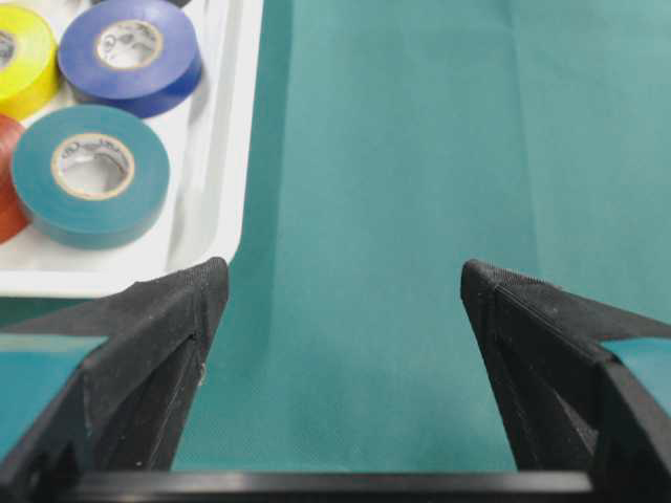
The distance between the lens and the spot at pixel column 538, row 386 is one hundred thirty-three millimetres.
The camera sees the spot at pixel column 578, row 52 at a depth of three hundred ninety millimetres.
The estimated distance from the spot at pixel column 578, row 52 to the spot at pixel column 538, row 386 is three hundred twelve millimetres.
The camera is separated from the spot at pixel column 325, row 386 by two hundred ninety-four millimetres.
